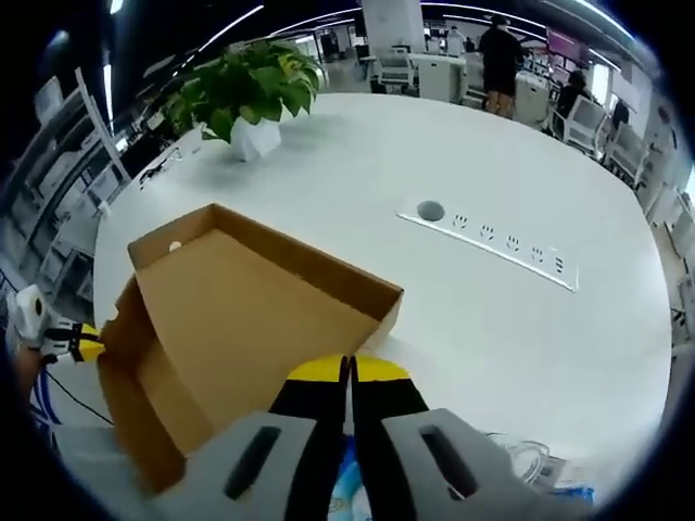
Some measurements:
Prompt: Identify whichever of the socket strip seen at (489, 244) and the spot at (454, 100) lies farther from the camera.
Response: My answer is the spot at (454, 100).

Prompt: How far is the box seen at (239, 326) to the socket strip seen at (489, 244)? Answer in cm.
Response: roughly 30.1 centimetres

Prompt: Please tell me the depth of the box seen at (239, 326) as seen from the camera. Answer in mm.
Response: Its depth is about 173 millimetres.

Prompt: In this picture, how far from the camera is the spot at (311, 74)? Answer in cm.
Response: Somewhere near 42.7 centimetres.

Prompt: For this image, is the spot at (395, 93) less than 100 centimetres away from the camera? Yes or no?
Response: no

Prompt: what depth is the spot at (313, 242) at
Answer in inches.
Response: The depth is 12.1 inches.

